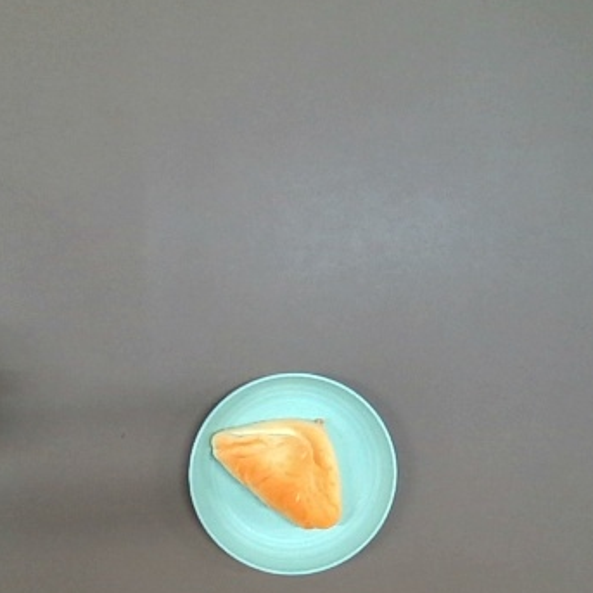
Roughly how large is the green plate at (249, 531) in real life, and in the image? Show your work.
True size ≈ 20.2 cm
Edge pixels: (189, 474), (396, 474)
Apparent size = 396 − 189 = 207 px
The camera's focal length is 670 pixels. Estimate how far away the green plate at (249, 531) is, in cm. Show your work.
Distance from the camera = focal length × true size / apparent size = 670 × 20.2 / 207 = 65.4 cm
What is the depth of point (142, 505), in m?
0.67
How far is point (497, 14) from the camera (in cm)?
61.1
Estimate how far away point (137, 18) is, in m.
0.60
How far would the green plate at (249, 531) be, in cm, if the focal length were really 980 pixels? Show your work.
Distance from the camera = focal length × true size / apparent size = 980 × 20.2 / 207 = 95.6 cm
